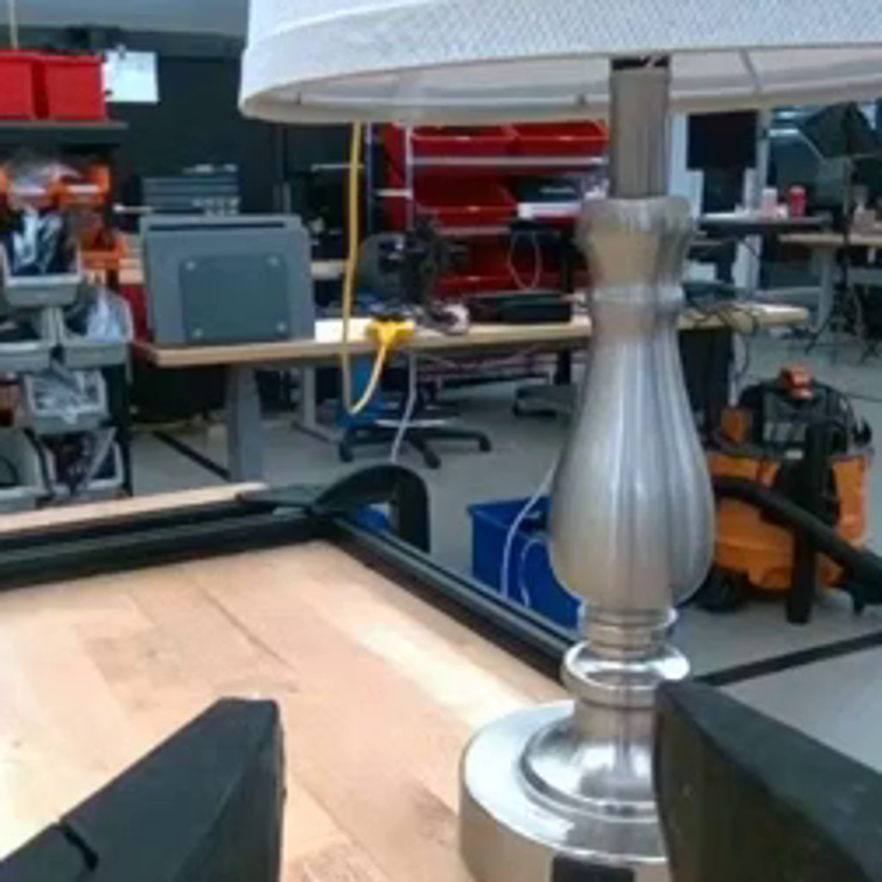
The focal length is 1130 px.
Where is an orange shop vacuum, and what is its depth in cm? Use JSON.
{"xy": [789, 453], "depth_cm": 283.6}
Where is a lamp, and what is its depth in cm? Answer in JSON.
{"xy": [446, 5], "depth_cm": 26.2}
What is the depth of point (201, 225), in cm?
237.5
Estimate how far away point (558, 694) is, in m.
0.581
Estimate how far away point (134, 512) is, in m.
0.845
